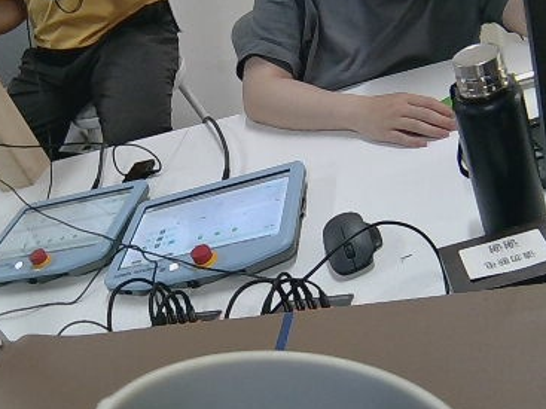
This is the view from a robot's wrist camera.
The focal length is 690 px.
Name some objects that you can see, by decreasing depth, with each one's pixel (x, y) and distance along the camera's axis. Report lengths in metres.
black computer mouse: [351, 244]; 0.851 m
black thermos bottle: [490, 109]; 0.693 m

